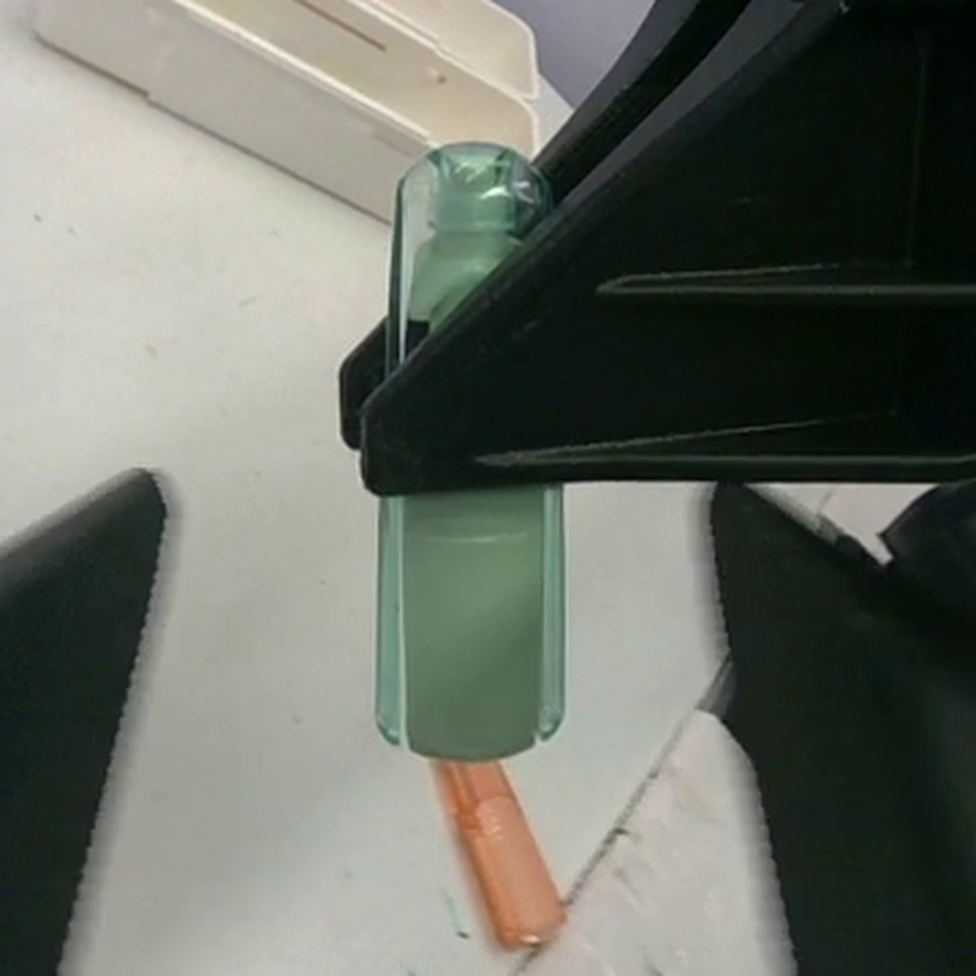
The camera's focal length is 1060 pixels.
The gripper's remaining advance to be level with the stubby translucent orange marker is 2.5 cm.
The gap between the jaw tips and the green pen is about 1.6 cm.
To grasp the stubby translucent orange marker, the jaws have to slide right.
